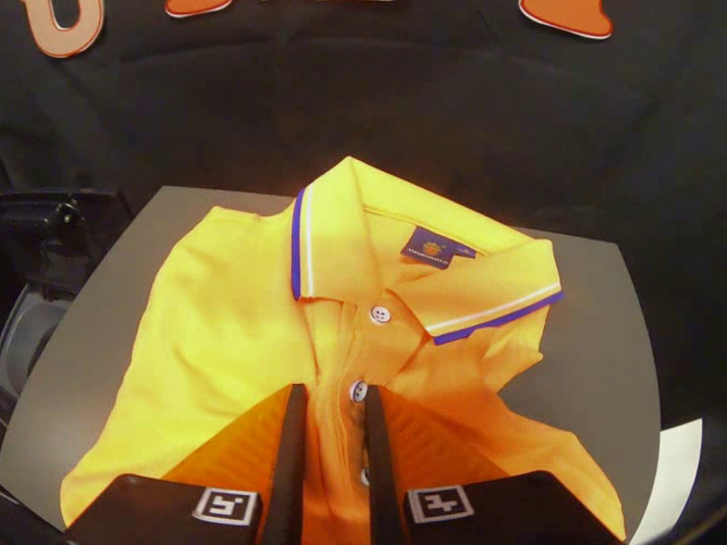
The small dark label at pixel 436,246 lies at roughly 217 millimeters from the camera.
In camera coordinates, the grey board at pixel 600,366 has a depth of 194 millimeters.
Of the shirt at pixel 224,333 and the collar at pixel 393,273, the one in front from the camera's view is the shirt.
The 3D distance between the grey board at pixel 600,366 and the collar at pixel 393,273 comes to 161 millimeters.
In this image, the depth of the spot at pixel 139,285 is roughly 214 millimeters.
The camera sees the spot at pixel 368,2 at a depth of 368 millimeters.
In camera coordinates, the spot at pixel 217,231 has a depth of 220 millimeters.
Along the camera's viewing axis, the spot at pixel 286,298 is 174 millimeters out.
